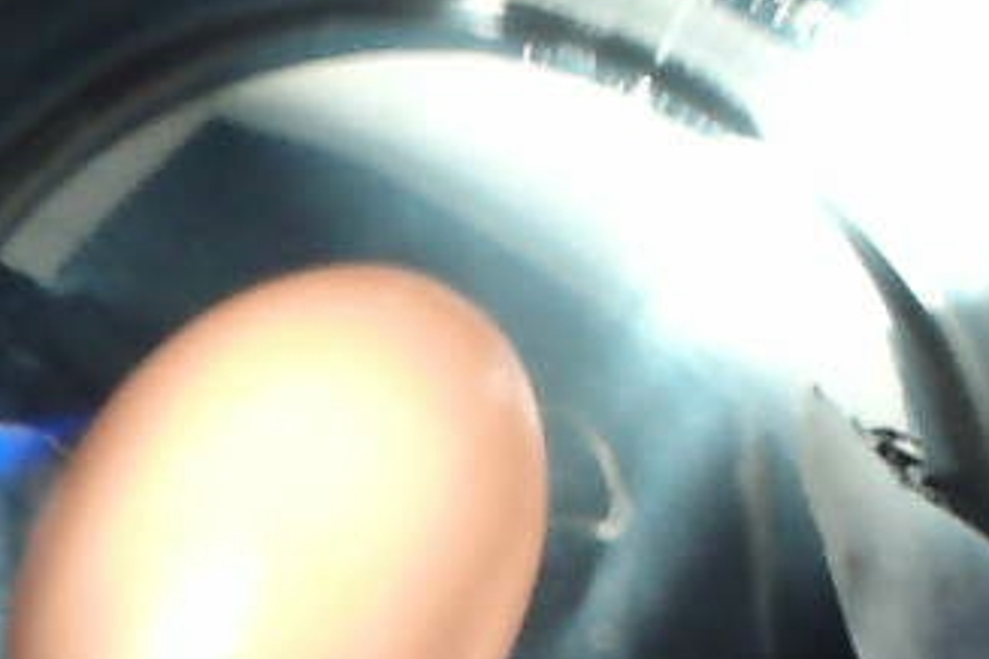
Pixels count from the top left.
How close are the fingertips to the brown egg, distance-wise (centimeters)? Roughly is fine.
3cm
